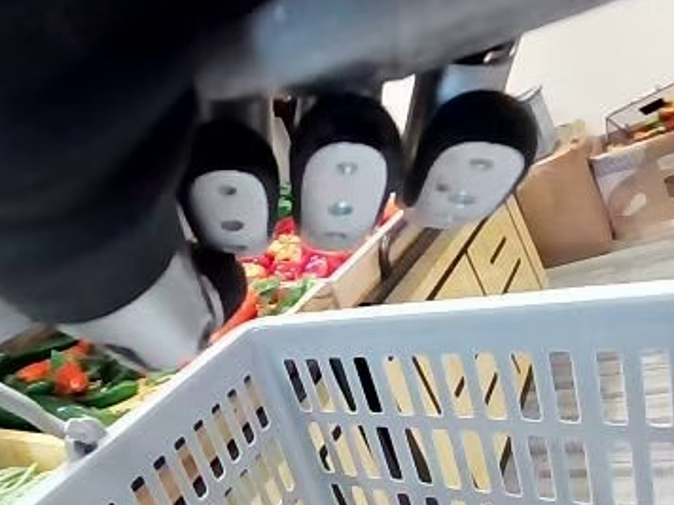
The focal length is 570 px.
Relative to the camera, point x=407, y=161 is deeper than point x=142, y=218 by 36 mm.
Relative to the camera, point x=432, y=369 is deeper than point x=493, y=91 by 201 mm.
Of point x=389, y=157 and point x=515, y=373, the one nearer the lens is point x=389, y=157.
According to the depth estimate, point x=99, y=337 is 85 mm from the camera.
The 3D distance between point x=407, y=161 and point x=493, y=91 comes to 17 mm.
